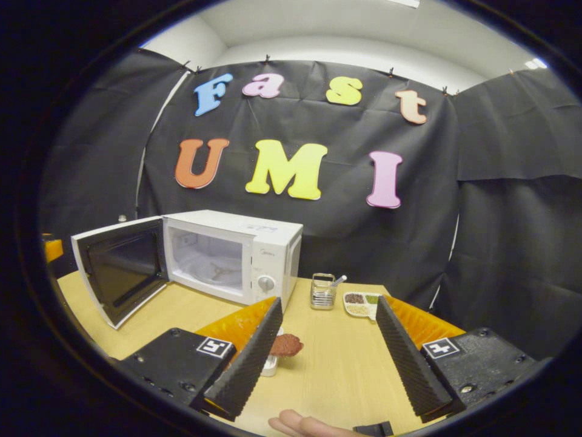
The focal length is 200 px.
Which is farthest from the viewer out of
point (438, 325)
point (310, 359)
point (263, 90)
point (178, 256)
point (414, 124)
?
point (263, 90)

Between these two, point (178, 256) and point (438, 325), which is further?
point (178, 256)

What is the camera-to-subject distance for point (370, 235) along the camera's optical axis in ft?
2.76

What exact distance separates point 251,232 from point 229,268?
0.29 metres

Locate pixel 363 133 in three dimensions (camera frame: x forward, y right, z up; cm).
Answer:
(82.2, 33.9, 47.9)

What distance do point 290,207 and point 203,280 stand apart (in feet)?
1.72

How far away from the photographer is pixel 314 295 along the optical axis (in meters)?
0.56

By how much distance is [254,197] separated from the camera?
0.91 m

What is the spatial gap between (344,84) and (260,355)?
48.69 inches

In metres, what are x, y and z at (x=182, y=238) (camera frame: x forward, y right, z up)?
(0.646, -0.413, -0.082)

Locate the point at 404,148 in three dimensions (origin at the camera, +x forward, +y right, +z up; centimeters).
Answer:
(78.2, 54.4, 40.4)

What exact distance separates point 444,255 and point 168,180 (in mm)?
1569

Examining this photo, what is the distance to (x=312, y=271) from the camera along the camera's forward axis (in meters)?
0.89

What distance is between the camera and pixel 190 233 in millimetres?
707

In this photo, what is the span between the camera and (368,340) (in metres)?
0.37

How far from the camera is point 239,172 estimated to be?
0.90m

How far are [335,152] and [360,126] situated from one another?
0.708 feet

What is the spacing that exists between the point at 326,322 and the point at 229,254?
516mm

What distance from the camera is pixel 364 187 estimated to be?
83.3 centimetres

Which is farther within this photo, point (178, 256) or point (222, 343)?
point (178, 256)

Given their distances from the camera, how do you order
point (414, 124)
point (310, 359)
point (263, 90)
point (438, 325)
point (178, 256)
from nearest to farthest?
1. point (438, 325)
2. point (310, 359)
3. point (178, 256)
4. point (414, 124)
5. point (263, 90)

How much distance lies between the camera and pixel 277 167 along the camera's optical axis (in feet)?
2.92

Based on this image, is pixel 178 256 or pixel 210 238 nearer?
pixel 178 256
